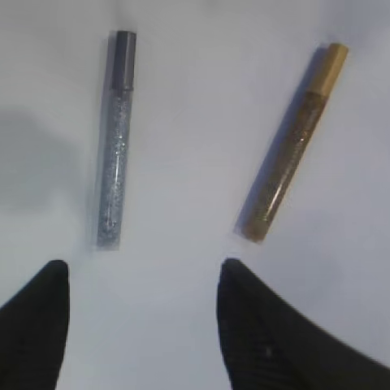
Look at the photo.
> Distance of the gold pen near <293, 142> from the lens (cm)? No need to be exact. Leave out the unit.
24
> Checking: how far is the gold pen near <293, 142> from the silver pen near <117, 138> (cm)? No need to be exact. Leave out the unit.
11
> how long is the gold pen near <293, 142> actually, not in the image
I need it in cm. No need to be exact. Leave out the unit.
13
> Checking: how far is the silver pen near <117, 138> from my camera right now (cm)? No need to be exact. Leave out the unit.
23
